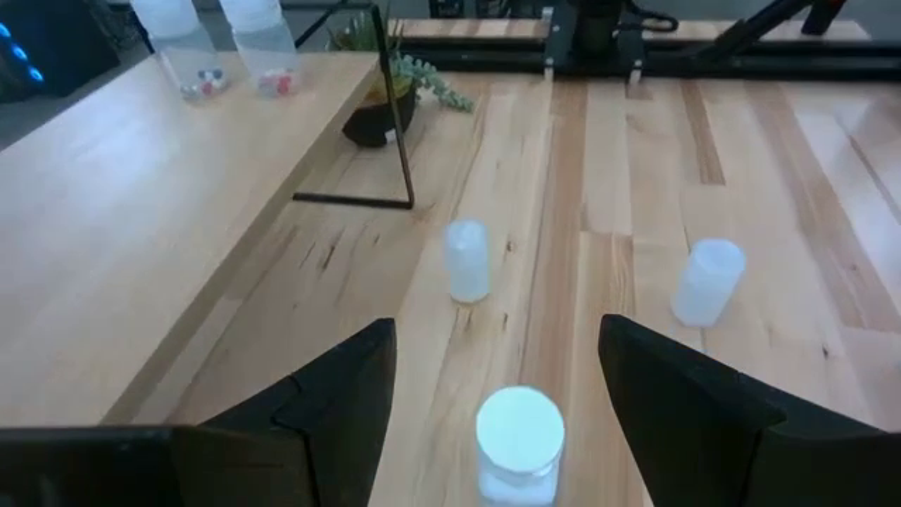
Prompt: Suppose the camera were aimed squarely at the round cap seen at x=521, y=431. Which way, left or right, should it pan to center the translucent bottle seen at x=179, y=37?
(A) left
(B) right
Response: A

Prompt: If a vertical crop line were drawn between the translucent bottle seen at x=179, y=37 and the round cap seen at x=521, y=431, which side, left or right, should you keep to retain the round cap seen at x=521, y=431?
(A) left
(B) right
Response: B

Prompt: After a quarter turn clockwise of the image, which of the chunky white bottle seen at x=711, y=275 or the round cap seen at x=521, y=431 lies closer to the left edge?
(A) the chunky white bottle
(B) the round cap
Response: B

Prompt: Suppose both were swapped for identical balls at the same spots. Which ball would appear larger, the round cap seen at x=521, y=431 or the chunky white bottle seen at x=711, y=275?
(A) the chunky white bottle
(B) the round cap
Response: B

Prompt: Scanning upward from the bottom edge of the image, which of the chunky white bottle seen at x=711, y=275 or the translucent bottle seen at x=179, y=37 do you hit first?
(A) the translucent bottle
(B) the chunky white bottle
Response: B

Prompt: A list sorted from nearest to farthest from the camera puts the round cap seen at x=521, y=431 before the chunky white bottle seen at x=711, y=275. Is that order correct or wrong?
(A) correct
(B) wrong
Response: A

